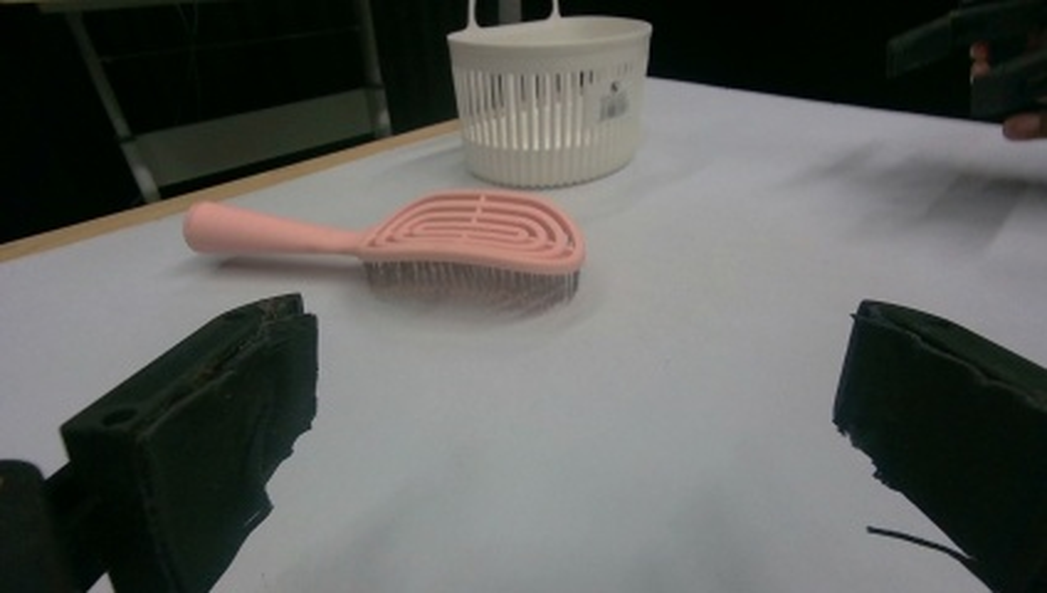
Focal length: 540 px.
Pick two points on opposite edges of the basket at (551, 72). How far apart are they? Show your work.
Physical span ≈ 13.8 cm
Opposite edges: (455, 93), (640, 93)
Span in pixels = 640 − 455 = 185 px
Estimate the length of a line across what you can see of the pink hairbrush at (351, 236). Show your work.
Physical span ≈ 22.5 cm
Opposite edges: (183, 227), (583, 250)
Span in pixels = √((583 − 183)² + (250 − 227)²) = 401 px
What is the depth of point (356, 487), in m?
0.19
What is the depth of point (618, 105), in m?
0.39
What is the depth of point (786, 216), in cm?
35.5
